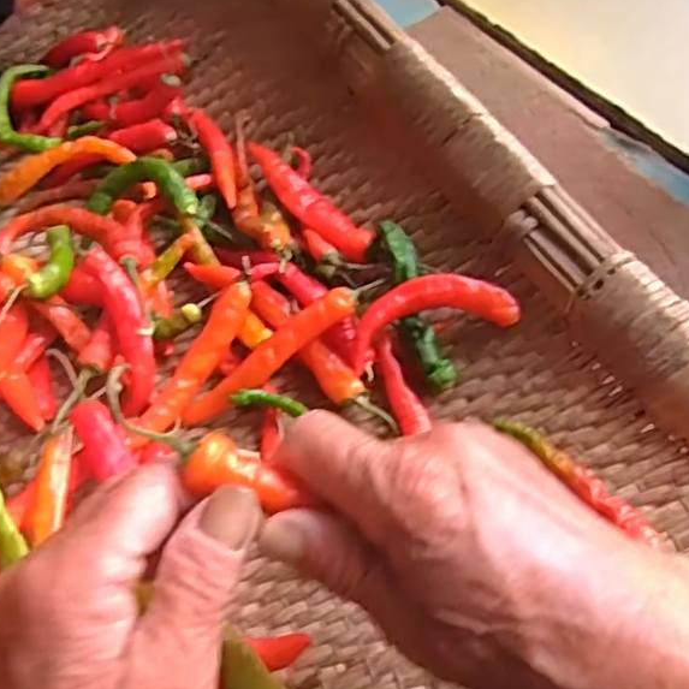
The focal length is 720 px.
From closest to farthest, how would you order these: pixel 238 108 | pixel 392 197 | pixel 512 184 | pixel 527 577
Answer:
pixel 527 577, pixel 512 184, pixel 392 197, pixel 238 108

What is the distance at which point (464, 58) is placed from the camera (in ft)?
4.430

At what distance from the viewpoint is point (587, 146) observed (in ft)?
3.881

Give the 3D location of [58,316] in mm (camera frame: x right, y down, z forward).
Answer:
(-142, -14, 358)

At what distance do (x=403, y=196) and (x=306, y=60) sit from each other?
11.2 centimetres

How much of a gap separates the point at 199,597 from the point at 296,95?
0.325 metres

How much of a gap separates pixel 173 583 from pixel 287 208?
0.806 feet

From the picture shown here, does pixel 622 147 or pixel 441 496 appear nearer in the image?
pixel 441 496

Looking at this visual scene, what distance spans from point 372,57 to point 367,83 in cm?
1.4

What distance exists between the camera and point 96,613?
0.180 meters

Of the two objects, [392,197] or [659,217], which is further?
[659,217]

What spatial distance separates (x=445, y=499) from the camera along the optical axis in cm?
19.3

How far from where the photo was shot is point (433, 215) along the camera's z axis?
37.0 centimetres

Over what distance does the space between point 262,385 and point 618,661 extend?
0.201 meters

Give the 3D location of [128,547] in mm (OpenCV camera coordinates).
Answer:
(-58, 55, 193)

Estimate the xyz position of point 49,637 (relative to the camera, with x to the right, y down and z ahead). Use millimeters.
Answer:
(-72, 71, 175)

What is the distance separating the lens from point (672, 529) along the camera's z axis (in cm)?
28.5

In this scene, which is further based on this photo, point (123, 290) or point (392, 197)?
point (392, 197)

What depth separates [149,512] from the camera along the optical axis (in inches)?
7.94

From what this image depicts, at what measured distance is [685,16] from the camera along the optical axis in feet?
3.575

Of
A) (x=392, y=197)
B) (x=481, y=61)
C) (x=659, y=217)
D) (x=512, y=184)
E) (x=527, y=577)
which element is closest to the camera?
(x=527, y=577)

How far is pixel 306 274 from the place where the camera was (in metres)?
0.370

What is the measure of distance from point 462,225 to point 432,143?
4.4 cm
